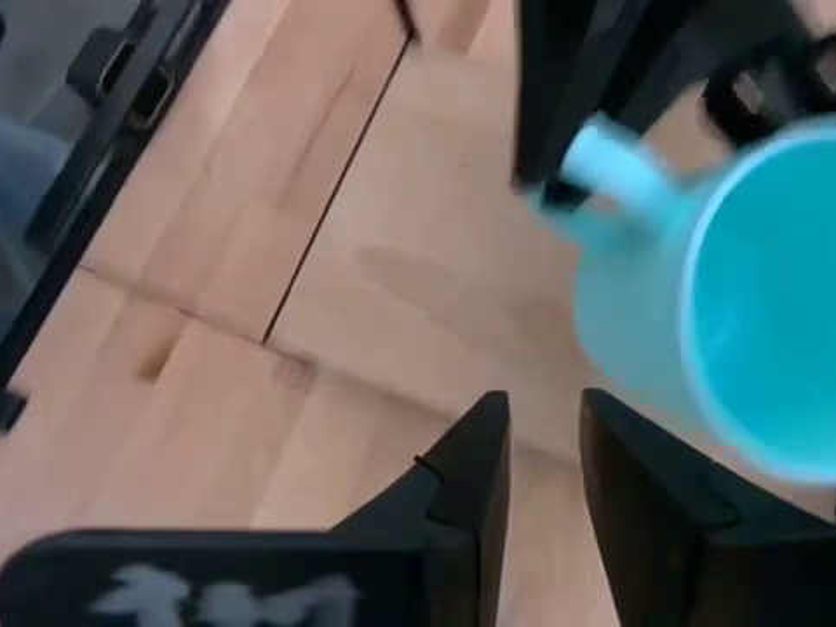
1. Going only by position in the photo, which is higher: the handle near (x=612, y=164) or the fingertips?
The handle near (x=612, y=164).
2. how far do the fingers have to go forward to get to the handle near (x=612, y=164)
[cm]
4.6 centimetres.
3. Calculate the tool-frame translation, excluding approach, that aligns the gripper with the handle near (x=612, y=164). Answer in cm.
Right: 2.0 centimetres / up: 4.2 centimetres.
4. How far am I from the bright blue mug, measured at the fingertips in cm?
11.0 centimetres.
